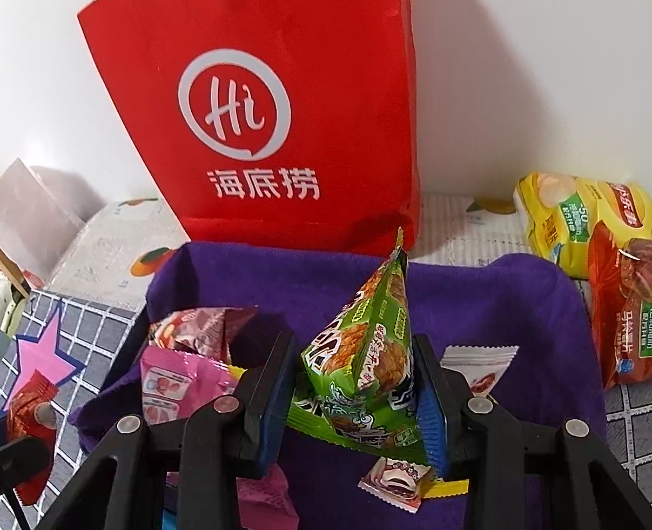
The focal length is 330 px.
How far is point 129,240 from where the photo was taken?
381 millimetres

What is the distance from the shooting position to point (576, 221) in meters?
0.206

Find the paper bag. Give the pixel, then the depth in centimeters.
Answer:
[266,106], 18.5 centimeters

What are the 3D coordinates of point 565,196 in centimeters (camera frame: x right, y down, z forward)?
(19.8, -5.7, 22.0)

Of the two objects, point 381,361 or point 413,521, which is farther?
point 413,521

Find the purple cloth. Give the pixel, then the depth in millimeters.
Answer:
[498,300], 210 millimeters

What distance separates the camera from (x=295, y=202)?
9.63 inches

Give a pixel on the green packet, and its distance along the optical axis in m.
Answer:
[366,365], 0.085 m

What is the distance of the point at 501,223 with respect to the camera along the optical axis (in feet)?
0.956

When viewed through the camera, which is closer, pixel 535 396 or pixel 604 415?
pixel 604 415

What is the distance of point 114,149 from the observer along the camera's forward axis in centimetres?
38.7

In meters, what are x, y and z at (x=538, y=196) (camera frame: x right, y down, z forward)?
(0.183, -0.059, 0.242)

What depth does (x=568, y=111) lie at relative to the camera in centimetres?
23.3

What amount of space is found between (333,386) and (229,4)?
0.190 meters

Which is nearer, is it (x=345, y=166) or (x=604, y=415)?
(x=604, y=415)

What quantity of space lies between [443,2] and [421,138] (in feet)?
0.455

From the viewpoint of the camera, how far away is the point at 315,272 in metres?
0.255

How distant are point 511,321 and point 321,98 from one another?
192 millimetres

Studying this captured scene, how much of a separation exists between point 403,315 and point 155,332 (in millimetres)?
176

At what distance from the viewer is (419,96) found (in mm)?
271
